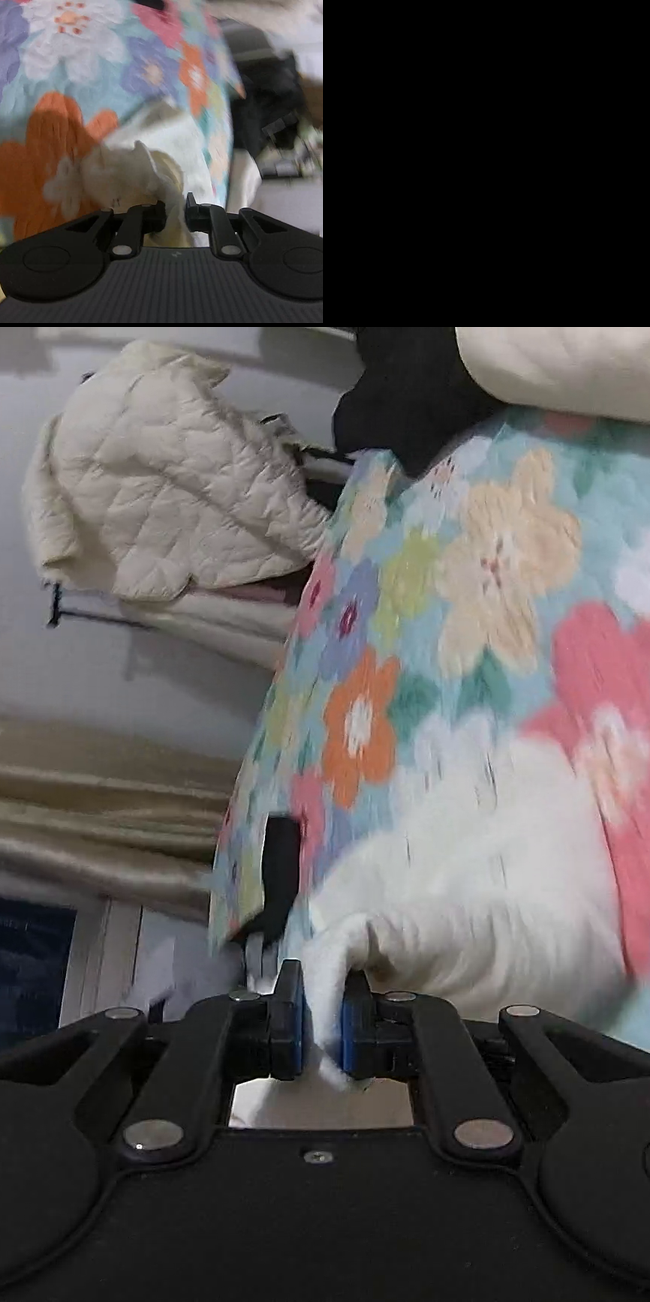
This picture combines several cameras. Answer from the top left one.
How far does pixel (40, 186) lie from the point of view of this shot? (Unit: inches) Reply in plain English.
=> In camera coordinates, pixel (40, 186) has a depth of 5.6 in.
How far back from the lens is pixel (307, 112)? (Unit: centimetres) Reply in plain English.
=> The camera is separated from pixel (307, 112) by 102.5 cm.
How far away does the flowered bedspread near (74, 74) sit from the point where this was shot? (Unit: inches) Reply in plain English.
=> Measured from the camera, the flowered bedspread near (74, 74) is 6.4 in away.
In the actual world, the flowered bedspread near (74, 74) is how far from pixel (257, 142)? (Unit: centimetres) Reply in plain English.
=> The real-world distance between the flowered bedspread near (74, 74) and pixel (257, 142) is approximately 69.1 cm.
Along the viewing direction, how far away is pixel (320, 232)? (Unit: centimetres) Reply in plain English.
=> Pixel (320, 232) appears at a camera distance of 195.7 cm.
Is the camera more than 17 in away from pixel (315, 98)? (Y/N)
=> Y
